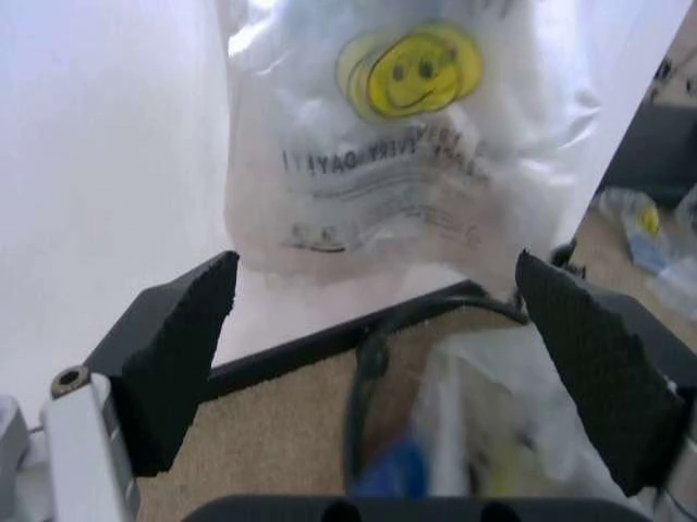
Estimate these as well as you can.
(1) How far into the scene is the point at x=121, y=135, counting from the camera?
Solution: 0.305 m or so.
(2) Give me the range from the camera to the point at x=277, y=440.
Solution: It's about 0.522 m away.
(3) From the viewpoint of this shot, is the point at x=259, y=369 under 0.4 m away? Yes or no?
Solution: No
(4) What is the Euclidean distance between the point at x=277, y=440 and the point at x=361, y=46?
Solution: About 0.418 m, straight-line.
